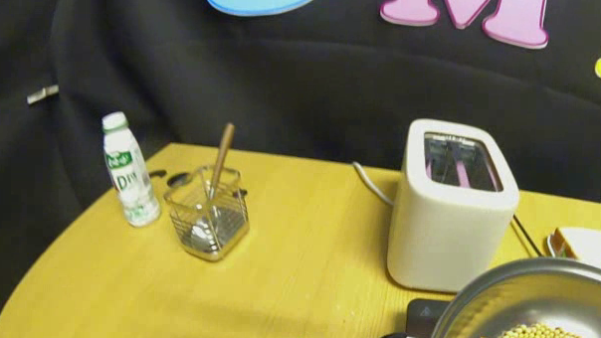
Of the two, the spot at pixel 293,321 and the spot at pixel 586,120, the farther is the spot at pixel 586,120.
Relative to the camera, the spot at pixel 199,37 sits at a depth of 68 centimeters.
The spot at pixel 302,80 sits 70 centimeters from the camera.
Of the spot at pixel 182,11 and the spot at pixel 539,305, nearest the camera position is the spot at pixel 539,305.
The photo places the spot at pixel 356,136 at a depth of 72 centimeters.
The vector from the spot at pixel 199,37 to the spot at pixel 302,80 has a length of 29 centimeters.
